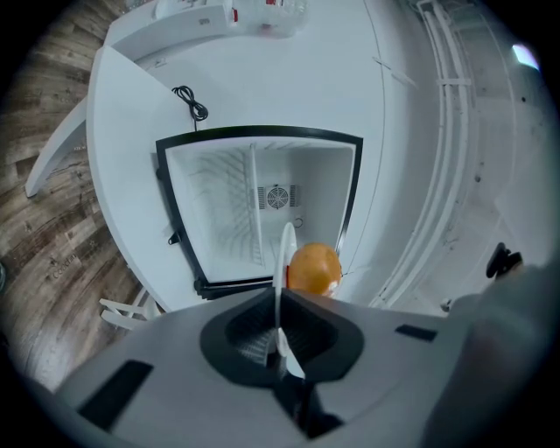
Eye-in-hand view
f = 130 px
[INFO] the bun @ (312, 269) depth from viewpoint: 13.0 cm
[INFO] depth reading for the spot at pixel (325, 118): 51.2 cm
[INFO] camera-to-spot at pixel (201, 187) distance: 38.3 cm
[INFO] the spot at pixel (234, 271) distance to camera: 40.6 cm
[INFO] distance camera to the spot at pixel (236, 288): 37.4 cm
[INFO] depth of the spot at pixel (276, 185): 49.3 cm
